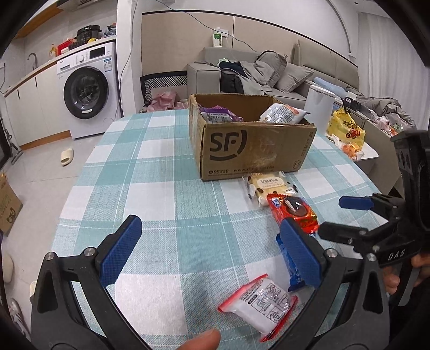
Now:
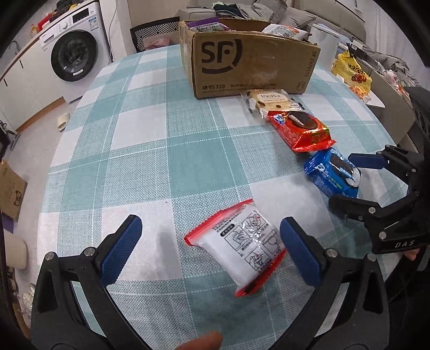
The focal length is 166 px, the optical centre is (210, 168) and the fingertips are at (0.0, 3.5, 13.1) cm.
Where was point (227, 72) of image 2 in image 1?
[231, 159]
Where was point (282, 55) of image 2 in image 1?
[282, 141]
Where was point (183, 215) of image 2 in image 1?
[189, 288]
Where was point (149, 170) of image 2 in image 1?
[159, 248]
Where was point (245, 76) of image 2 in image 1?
[247, 162]
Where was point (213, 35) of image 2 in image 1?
[222, 126]
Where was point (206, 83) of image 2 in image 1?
[212, 168]
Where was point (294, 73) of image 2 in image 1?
[291, 154]
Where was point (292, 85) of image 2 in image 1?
[289, 164]
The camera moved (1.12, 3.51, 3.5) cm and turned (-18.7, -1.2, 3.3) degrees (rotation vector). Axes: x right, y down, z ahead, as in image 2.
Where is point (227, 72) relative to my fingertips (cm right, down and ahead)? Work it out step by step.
Same point in image 1: (231, 159)
Lens distortion: too large to triangulate
Depth by eye ≈ 20.0 cm
Right of the camera ≈ 2.3 cm
Down from the camera ≈ -13.1 cm
Offset = (right, down, depth) - fingertips = (2.3, -13.1, 20.0) - (0.0, 3.5, 13.1) = (2.3, -16.6, 6.9) cm
Between the fingers? no
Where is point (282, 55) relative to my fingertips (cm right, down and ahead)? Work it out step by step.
Same point in image 1: (282, 141)
Lens distortion: too large to triangulate
Depth by eye ≈ 18.1 cm
Right of the camera ≈ 10.5 cm
Down from the camera ≈ -16.3 cm
Offset = (right, down, depth) - fingertips = (10.5, -16.3, 18.1) - (0.0, 3.5, 13.1) = (10.5, -19.8, 5.0) cm
Between the fingers? no
